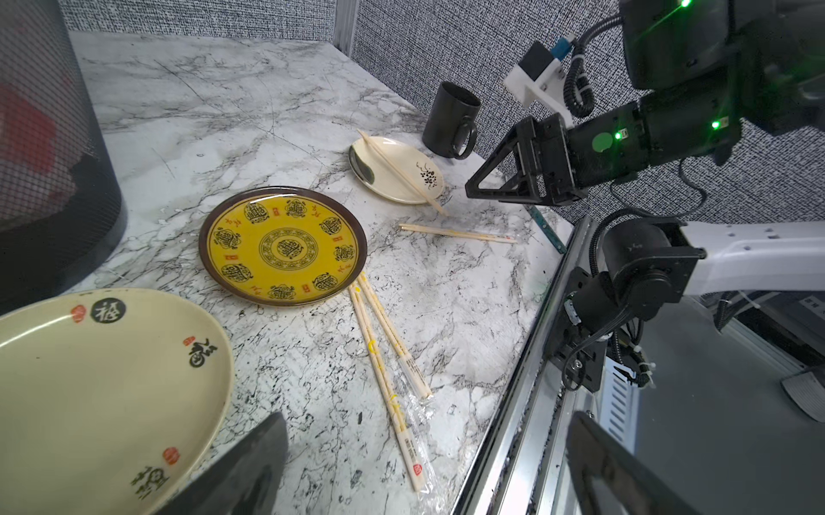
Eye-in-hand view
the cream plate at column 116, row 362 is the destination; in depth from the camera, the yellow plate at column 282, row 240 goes closer
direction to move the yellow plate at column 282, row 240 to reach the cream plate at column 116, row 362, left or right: left
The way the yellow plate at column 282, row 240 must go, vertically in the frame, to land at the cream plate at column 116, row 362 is down.
